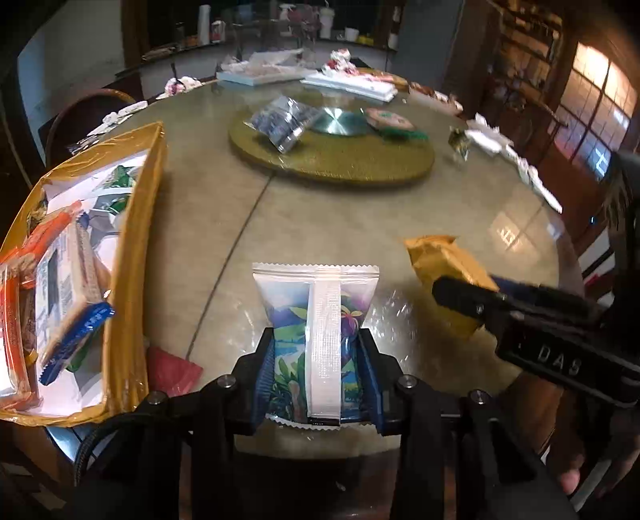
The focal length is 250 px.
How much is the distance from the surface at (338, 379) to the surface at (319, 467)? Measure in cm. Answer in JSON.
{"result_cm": 8.8}
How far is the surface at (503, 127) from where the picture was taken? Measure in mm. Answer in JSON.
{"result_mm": 1047}
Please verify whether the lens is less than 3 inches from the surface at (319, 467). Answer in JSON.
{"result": false}
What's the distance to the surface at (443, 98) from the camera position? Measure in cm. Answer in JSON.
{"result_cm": 62.3}
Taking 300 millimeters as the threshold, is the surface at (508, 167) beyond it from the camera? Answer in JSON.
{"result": true}
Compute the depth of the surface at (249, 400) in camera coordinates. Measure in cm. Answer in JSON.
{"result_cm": 7.0}
